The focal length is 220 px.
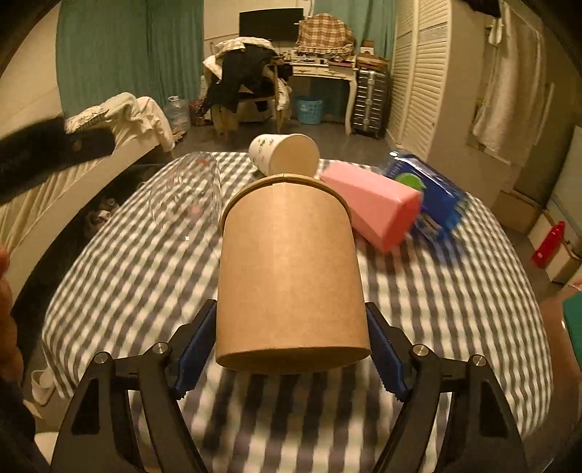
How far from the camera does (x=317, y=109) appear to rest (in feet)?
6.635

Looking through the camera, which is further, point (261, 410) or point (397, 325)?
point (397, 325)

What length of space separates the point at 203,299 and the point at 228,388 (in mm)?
72

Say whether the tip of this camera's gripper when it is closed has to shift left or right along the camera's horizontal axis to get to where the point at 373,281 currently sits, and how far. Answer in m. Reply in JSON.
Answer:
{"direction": "right", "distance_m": 0.068}

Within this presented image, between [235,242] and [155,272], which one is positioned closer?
[235,242]

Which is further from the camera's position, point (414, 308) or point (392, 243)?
point (392, 243)

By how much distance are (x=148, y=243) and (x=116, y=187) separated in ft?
5.112

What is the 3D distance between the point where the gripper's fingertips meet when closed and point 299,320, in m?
0.059

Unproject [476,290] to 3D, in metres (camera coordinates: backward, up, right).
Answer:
(-0.166, -0.047, 0.189)

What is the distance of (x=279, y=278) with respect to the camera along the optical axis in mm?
81

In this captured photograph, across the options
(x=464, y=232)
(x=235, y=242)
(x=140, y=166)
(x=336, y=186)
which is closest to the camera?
(x=235, y=242)

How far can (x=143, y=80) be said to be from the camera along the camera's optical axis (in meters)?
1.986

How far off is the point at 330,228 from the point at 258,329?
5.5 cm

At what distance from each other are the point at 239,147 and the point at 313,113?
3.114 ft

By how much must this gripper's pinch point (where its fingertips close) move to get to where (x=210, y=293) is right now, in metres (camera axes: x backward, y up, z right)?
(-0.036, -0.002, -0.064)

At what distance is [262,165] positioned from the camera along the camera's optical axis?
0.825 ft

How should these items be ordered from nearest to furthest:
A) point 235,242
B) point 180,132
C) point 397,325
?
point 235,242, point 397,325, point 180,132

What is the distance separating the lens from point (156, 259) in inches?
7.25

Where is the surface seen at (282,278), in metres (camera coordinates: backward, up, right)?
(-0.081, -0.013, -0.003)

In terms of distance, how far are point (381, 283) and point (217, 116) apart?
1.953 meters

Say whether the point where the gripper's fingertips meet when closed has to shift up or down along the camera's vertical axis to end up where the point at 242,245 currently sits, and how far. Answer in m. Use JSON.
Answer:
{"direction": "up", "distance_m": 0.036}

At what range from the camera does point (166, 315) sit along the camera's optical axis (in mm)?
146

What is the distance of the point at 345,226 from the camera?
110 mm

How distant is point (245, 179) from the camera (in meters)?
0.285

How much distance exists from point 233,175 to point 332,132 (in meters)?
2.003

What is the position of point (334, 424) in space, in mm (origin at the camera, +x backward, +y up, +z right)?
(-99, -107, 26)

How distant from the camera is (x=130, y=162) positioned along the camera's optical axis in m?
0.967
